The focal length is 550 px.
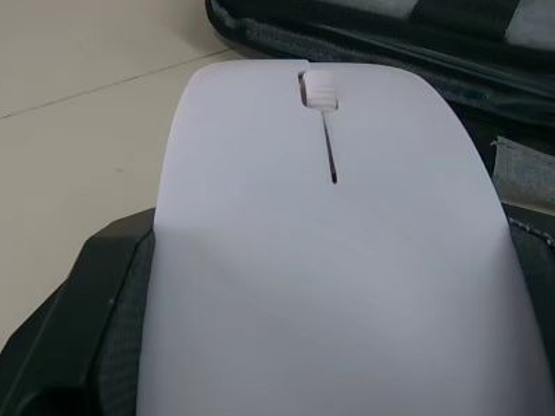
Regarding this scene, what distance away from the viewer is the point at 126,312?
7.1 centimetres

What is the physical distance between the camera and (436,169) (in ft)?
0.306

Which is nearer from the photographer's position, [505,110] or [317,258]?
[317,258]

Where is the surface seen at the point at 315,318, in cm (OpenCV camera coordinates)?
(0.5, 1.5, 7.5)

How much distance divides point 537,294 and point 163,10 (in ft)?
0.854

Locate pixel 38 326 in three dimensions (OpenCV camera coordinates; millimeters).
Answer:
(-30, 15, 68)

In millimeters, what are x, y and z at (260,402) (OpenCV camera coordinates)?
(-2, 25, 70)

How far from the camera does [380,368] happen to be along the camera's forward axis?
2.84 inches

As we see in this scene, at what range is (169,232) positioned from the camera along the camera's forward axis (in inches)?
3.31

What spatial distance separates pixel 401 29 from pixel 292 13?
4.9cm

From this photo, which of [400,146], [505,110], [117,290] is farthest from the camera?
[505,110]

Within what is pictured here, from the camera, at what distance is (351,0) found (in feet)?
0.721

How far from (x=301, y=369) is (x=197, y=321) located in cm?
1.6

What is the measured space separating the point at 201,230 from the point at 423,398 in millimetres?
39

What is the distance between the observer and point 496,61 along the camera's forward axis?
206 mm

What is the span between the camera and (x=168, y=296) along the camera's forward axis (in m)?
0.078

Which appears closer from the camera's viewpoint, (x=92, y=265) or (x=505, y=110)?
(x=92, y=265)

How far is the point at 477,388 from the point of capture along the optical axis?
0.071 meters

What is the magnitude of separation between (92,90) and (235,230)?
6.70 inches

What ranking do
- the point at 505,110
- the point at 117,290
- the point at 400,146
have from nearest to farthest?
the point at 117,290
the point at 400,146
the point at 505,110

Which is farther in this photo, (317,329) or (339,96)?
(339,96)

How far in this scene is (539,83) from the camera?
202 mm

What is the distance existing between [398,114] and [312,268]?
42 mm
